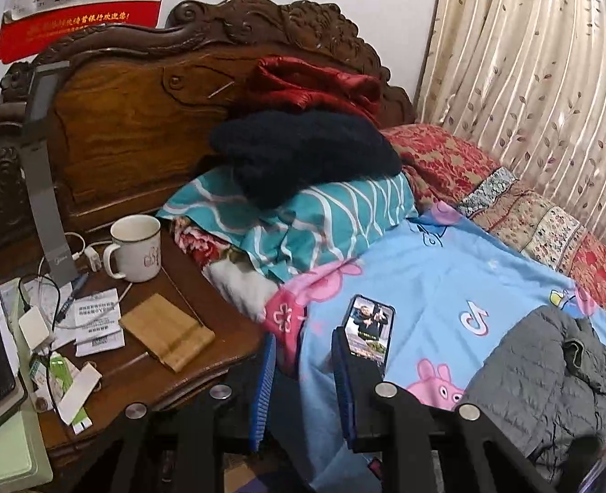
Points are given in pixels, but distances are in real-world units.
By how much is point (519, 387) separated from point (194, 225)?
68.8 centimetres

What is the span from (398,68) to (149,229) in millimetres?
1317

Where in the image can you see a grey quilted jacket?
(558, 382)

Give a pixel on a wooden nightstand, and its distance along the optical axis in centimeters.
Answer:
(209,319), 38.5 centimeters

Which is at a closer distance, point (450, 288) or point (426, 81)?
point (450, 288)

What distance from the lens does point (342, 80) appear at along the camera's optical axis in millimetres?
558

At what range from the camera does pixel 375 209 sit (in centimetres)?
61.7

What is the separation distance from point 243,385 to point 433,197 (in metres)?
0.854

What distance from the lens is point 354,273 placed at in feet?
1.753

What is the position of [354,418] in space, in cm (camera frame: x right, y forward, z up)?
(1.5, 6.7, -4.8)

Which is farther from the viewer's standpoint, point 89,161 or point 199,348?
point 89,161

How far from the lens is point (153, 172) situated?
0.555 meters

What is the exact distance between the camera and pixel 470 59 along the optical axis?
1.062m

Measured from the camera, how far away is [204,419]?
0.200 ft

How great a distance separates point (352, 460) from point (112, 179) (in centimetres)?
69.1

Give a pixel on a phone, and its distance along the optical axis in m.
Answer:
(368, 326), 0.410 m

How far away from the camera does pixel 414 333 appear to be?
0.416 m

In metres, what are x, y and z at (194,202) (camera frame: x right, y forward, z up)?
(-0.232, 0.563, 0.098)

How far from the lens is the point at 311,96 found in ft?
1.741

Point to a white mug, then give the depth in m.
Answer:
(136, 253), 0.380 m
